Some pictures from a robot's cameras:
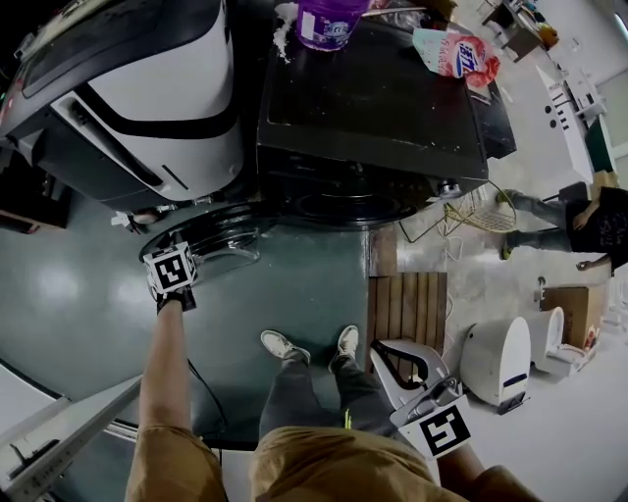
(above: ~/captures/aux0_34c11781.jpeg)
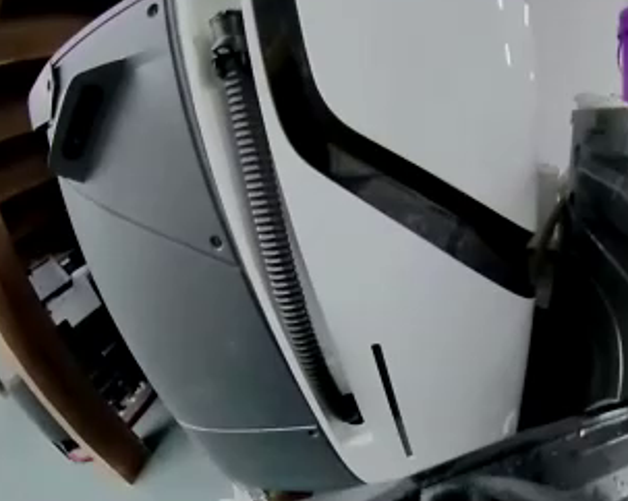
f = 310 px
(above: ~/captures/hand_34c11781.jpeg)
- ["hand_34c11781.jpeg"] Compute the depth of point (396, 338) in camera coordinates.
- 34.7 centimetres.
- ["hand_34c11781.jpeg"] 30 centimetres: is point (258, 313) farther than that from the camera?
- Yes.
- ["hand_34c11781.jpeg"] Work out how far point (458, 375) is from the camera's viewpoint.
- 35.5 centimetres.
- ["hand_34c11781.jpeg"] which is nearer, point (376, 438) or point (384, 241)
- Point (384, 241).
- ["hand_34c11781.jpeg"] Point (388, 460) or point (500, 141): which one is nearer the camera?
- Point (500, 141).
